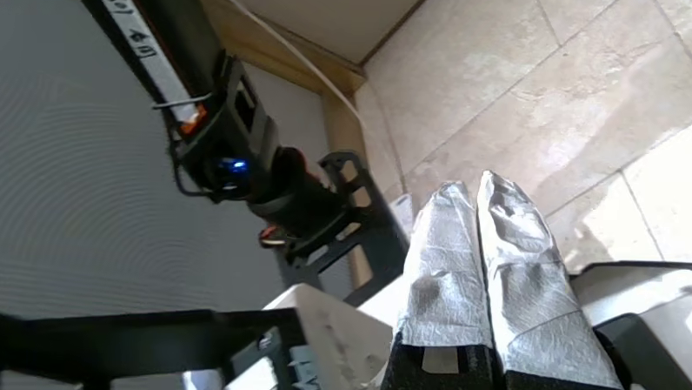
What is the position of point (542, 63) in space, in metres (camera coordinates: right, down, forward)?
(0.444, -0.296, 1.220)

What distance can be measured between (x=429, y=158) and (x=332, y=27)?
1.651 feet

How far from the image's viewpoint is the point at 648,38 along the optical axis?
102.0 cm

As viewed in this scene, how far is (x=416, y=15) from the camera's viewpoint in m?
1.670

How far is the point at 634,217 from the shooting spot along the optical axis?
3.126ft

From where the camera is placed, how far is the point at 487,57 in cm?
137.4

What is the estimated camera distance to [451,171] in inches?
54.29

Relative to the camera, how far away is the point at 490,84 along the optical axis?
1340mm

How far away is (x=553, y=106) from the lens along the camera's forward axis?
3.830 ft

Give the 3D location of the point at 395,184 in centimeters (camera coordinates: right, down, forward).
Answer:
(14.2, -3.0, 155.6)

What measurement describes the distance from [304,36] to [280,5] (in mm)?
116

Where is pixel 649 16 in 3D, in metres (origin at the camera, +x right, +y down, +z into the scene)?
(0.593, -0.350, 1.029)

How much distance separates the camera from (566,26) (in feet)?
3.910

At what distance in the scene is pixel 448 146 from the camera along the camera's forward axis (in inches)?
55.50

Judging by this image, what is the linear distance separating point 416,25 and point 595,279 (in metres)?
1.131
